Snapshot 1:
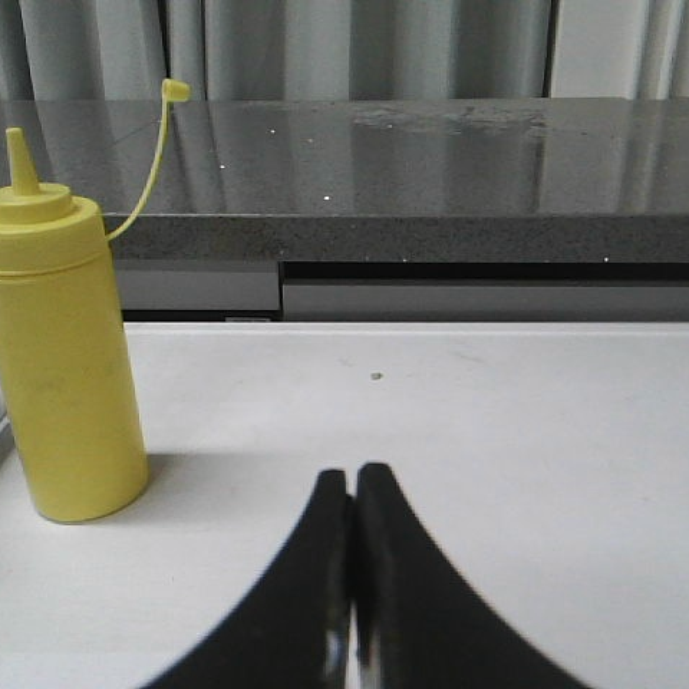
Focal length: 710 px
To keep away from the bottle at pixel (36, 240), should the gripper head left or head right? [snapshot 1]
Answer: right
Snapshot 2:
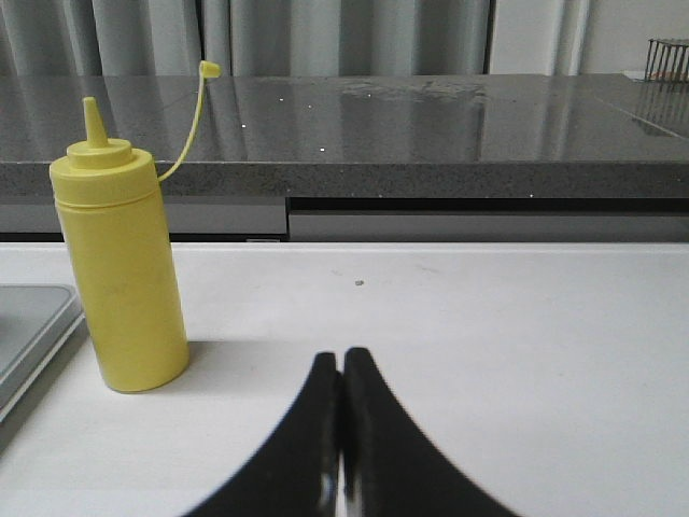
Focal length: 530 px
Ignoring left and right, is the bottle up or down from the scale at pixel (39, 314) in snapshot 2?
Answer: up
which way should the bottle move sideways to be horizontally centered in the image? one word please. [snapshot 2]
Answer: right
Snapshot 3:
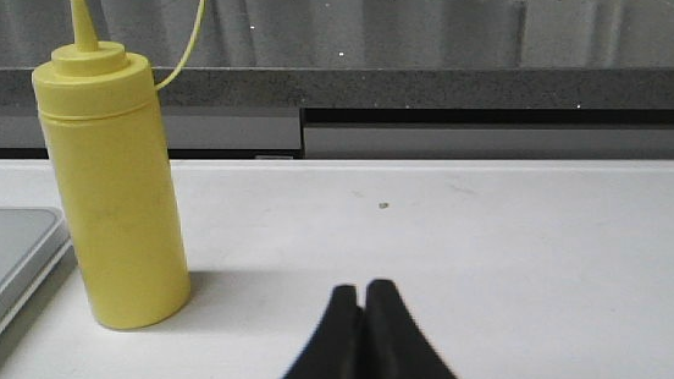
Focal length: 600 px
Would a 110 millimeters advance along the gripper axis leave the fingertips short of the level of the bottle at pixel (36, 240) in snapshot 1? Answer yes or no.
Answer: yes
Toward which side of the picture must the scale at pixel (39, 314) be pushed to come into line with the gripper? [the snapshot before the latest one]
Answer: right
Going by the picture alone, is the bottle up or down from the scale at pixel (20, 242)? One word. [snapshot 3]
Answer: up
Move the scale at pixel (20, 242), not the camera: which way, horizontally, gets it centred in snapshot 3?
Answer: right
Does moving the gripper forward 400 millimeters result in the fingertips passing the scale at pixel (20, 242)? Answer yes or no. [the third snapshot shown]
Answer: yes
